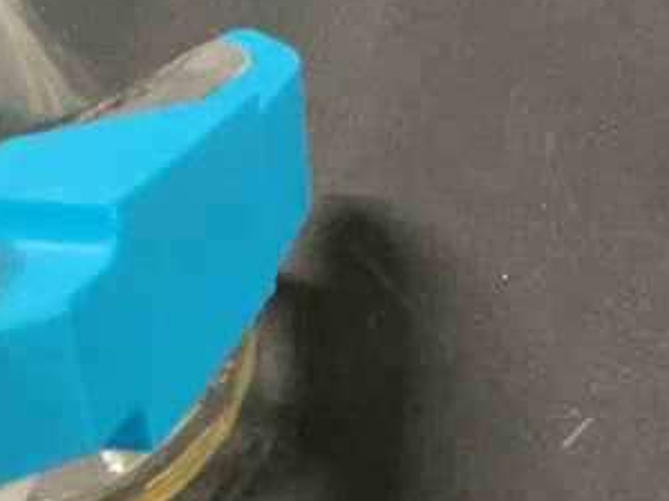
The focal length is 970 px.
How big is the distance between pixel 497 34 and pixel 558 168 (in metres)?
0.053

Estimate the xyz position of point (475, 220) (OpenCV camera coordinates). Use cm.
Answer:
(3.2, -0.7, 22.2)

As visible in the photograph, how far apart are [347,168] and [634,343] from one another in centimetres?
8.1

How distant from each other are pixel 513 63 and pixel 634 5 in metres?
0.042

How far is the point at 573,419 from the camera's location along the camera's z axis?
0.187 metres

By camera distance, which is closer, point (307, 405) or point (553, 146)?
point (307, 405)

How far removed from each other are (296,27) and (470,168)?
0.072 m

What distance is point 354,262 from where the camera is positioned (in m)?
0.218

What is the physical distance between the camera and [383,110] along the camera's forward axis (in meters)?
0.249

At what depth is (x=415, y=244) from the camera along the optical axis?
21.9cm

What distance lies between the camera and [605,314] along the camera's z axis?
202mm

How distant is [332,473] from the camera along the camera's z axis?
7.29 inches

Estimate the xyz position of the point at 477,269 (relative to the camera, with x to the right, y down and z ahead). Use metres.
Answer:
(0.032, 0.004, 0.213)

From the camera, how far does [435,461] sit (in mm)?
184

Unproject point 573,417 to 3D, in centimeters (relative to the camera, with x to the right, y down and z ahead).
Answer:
(4.7, 3.3, 18.7)

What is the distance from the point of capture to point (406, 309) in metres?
0.208

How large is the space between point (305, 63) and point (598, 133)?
80 mm

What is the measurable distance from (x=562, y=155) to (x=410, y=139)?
0.038m

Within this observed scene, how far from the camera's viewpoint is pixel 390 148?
0.240m
